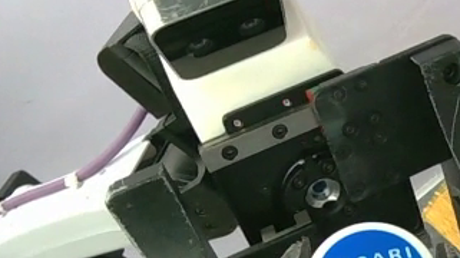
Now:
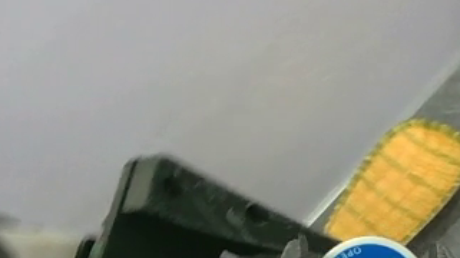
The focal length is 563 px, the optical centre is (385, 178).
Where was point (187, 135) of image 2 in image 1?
hidden
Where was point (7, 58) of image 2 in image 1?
hidden
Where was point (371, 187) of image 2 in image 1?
out of view
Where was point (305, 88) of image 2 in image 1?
hidden
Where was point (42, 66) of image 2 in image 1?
hidden
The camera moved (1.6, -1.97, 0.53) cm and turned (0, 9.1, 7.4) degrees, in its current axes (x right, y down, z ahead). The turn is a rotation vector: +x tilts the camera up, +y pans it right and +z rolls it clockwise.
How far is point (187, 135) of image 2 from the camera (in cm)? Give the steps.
Same point in image 1: hidden, so can't triangulate
Estimated depth ≈ 74.8 cm
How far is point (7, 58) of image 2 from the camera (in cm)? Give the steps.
Same point in image 1: hidden, so can't triangulate
Estimated depth ≈ 60.2 cm
